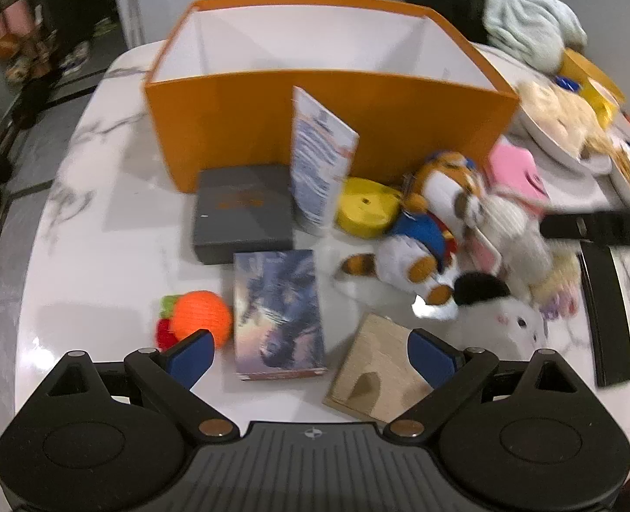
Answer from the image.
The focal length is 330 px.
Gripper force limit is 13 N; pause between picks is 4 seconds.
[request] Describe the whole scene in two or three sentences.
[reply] A black gripper with blue pads reaches over a white, marble-patterned table. On the table are an open orange box with a white interior, several small boxes, some plush toys and a small orange item. More items sit along the right side of the table.
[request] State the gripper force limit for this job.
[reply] The gripper force limit is 13 N.
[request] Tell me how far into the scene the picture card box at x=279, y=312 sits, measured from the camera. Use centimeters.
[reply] Around 20.2 cm
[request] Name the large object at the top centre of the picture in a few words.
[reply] An open orange box
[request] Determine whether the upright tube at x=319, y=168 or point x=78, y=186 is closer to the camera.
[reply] The upright tube at x=319, y=168
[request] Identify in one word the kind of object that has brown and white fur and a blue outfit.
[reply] Plush
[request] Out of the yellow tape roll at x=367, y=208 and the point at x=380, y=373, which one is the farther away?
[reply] The yellow tape roll
